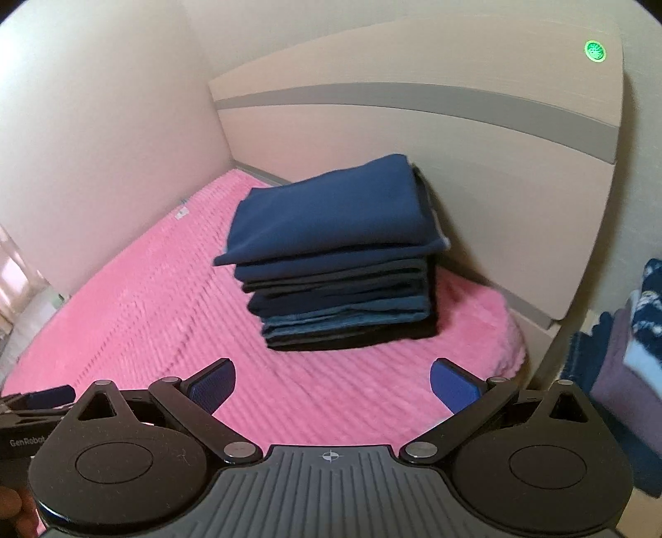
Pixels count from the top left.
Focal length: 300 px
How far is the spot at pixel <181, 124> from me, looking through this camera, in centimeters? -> 124.3
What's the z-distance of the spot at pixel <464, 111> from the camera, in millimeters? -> 376
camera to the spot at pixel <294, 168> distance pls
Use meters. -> 0.989
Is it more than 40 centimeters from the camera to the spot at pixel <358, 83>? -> yes
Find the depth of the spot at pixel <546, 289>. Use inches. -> 16.5
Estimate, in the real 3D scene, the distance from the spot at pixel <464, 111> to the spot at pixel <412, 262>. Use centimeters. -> 25.1
